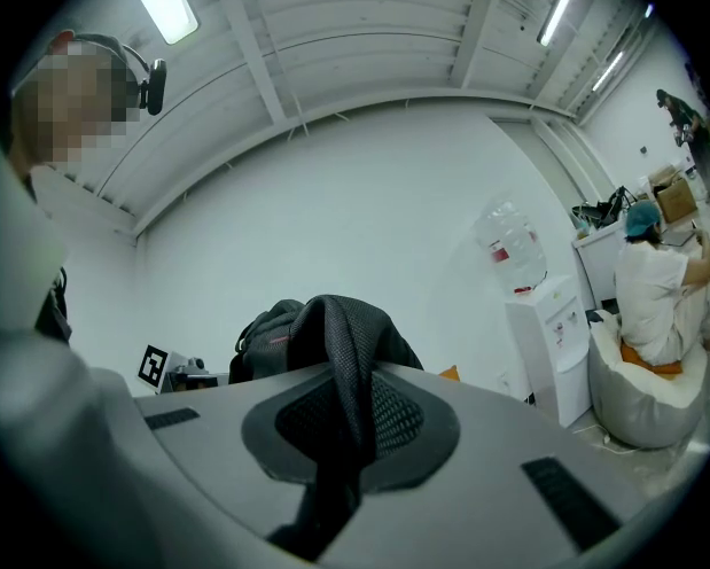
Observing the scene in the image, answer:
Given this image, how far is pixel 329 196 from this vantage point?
1.088 m

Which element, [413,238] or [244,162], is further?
[244,162]

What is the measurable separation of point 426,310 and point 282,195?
1.232 meters

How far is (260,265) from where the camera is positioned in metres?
1.041

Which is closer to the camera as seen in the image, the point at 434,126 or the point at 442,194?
the point at 442,194

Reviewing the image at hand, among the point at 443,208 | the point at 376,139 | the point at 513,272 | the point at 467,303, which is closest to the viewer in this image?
the point at 513,272

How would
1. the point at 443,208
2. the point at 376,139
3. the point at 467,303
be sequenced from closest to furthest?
1. the point at 467,303
2. the point at 443,208
3. the point at 376,139

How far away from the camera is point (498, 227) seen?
685mm

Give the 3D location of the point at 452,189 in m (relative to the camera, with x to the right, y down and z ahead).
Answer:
(0.696, -0.674, 1.042)

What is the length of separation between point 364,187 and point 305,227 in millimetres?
482

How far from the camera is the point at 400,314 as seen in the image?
0.934 metres

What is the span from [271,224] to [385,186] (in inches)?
32.63

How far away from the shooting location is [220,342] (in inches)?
38.39

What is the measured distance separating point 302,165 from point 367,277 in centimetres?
102.2

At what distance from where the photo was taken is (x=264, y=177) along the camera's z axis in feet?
3.841

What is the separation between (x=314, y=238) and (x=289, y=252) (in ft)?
0.605

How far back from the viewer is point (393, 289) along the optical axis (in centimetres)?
95.9

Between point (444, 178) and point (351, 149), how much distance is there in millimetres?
751

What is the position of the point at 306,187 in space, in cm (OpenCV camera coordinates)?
(-34.7, -69.1, 111.6)

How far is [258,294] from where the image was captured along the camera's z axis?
101.0 centimetres

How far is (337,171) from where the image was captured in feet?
3.687

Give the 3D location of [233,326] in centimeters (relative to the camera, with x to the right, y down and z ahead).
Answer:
(-79.1, 27.7, 98.7)

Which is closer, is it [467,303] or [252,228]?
[467,303]
